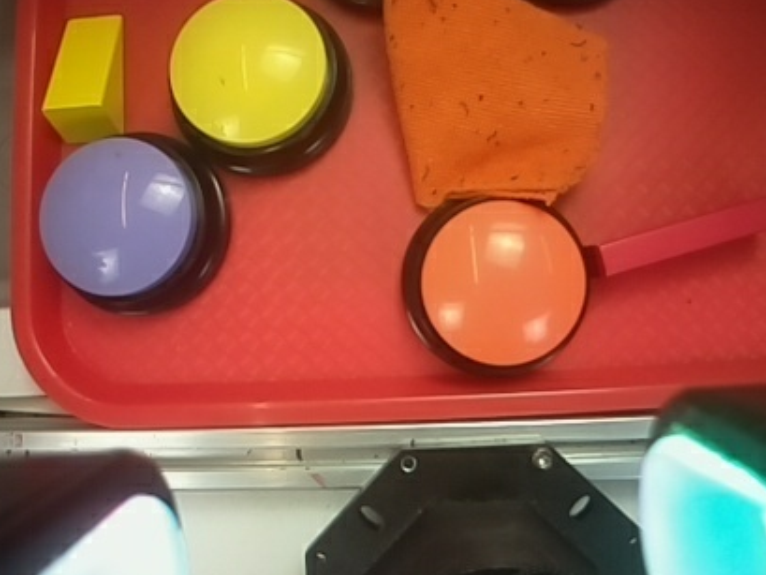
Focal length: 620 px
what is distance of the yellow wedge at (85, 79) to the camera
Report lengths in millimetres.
282mm
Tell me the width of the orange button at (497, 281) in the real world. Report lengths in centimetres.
8.2cm
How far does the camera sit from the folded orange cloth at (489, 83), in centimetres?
26.9cm
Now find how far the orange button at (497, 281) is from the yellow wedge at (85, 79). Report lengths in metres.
0.213m
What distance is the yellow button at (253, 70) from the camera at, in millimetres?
265mm
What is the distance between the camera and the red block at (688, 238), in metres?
0.275m
